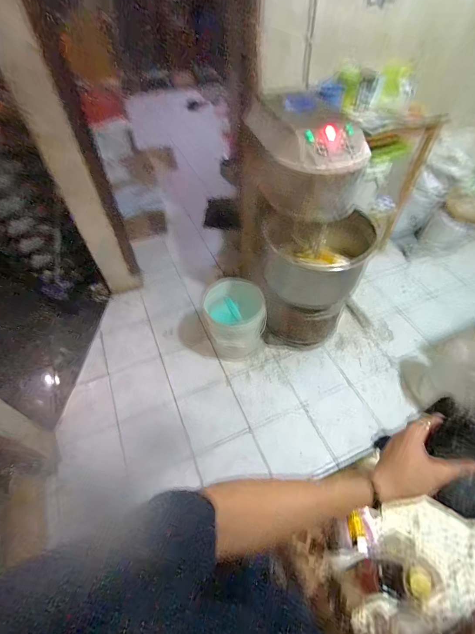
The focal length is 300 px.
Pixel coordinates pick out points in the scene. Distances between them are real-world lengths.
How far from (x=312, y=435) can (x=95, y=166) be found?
1.879 meters

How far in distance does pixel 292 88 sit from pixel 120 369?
1914 millimetres

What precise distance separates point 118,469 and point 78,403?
17.20 inches

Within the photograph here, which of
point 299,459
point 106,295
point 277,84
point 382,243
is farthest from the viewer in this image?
point 382,243

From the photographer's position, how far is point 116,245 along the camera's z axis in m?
1.962

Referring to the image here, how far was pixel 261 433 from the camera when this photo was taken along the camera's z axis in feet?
5.013

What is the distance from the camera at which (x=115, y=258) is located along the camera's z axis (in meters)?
2.011

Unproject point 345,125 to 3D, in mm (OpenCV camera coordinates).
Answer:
(445, -792, 1228)

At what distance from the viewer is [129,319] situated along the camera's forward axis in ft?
6.759

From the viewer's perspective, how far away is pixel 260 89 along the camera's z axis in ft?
5.228

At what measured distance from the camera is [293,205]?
1331 mm

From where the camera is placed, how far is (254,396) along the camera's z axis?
5.536 feet

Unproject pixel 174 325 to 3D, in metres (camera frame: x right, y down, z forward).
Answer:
(-0.419, 0.061, 1.968)

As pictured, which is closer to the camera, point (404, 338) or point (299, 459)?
point (299, 459)

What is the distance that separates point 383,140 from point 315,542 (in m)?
1.999

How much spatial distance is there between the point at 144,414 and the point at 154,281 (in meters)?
0.940

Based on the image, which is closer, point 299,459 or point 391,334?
point 299,459

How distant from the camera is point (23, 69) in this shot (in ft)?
3.653

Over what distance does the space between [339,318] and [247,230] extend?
2.582 feet

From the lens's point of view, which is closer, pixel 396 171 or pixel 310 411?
pixel 310 411

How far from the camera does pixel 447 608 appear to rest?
0.517 m

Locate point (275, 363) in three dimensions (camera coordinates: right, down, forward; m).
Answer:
(0.222, 0.275, 1.746)

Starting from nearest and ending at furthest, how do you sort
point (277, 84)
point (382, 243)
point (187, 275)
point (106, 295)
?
1. point (277, 84)
2. point (106, 295)
3. point (382, 243)
4. point (187, 275)
